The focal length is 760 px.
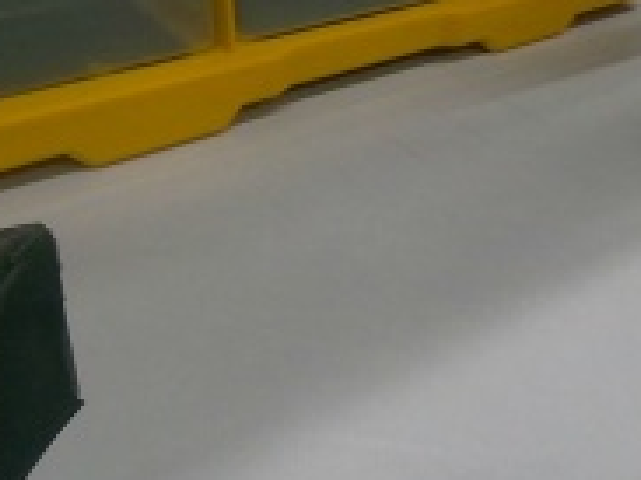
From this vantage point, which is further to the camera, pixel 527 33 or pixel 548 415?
pixel 527 33

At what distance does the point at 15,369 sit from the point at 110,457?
9.7 cm

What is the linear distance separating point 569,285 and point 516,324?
0.03 meters

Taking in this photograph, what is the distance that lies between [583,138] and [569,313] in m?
0.11

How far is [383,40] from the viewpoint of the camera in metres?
0.32

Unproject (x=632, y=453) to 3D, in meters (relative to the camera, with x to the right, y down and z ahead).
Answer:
(0.073, 0.050, 0.168)

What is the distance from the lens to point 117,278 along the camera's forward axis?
22.2 cm

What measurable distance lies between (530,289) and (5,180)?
0.564ft

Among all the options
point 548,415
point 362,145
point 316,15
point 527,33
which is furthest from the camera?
point 527,33

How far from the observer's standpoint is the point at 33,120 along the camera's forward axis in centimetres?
24.9

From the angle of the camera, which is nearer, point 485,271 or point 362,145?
point 485,271

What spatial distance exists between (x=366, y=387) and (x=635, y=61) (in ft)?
0.82

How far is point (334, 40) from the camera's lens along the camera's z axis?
0.30m

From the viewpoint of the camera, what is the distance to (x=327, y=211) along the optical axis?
24.9 cm

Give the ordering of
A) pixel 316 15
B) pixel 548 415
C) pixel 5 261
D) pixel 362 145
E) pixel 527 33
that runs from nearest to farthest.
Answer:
1. pixel 5 261
2. pixel 548 415
3. pixel 362 145
4. pixel 316 15
5. pixel 527 33

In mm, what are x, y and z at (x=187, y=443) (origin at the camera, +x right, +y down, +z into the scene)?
(-30, 46, 174)

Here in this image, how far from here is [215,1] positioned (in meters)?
0.28

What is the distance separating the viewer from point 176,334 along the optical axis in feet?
0.67

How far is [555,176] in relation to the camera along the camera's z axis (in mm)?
270

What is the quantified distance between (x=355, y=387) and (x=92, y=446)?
0.06 metres

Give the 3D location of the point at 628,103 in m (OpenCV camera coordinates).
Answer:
(0.132, -0.059, 0.318)

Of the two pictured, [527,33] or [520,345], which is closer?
[520,345]

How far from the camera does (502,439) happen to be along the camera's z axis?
0.17 m
